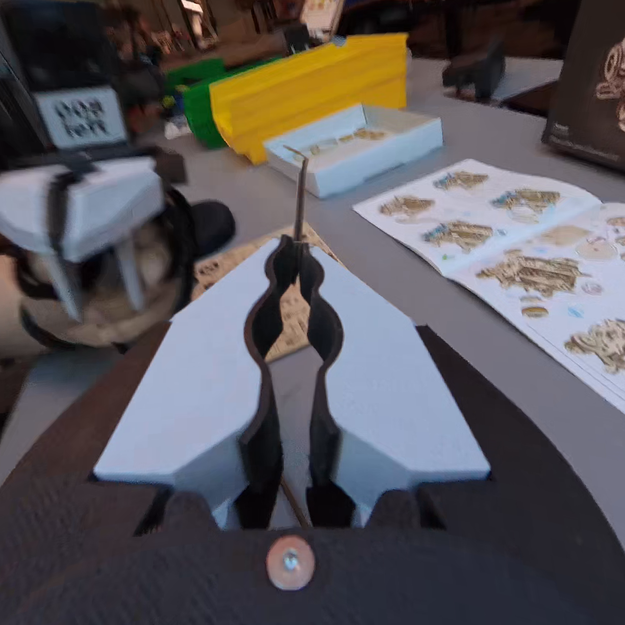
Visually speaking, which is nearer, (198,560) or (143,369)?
(198,560)

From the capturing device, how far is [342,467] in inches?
2.91

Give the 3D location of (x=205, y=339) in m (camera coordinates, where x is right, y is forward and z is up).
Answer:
(-0.024, 0.090, -0.005)

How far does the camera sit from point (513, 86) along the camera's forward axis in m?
0.584

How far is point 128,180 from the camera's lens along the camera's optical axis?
0.453ft

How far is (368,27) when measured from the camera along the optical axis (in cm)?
377.0

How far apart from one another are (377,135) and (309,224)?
0.791 feet

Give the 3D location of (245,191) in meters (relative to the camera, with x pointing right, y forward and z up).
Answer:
(-0.093, 0.535, 0.167)

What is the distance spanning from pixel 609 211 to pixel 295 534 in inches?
13.40

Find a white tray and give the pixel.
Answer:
(359, 147)

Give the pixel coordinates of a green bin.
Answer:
(198, 99)

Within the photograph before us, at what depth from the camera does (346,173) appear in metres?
0.447

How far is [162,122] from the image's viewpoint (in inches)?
46.03

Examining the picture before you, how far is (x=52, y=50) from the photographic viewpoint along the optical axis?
19.0 cm

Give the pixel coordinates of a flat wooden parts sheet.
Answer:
(290, 298)

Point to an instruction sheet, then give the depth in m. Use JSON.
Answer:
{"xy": [577, 290], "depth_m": 0.254}

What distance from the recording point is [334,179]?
0.446 metres

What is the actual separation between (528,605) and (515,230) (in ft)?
1.009

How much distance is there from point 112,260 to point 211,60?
5.062 ft
